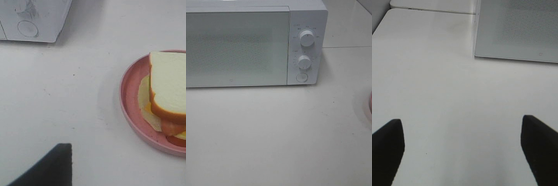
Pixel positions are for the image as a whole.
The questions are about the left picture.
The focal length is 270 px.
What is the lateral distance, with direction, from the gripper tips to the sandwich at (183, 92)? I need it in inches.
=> right by 3.3
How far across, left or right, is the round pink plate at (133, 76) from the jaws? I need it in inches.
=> right by 0.5
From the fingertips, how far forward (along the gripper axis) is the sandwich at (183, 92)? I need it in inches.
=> 10.6
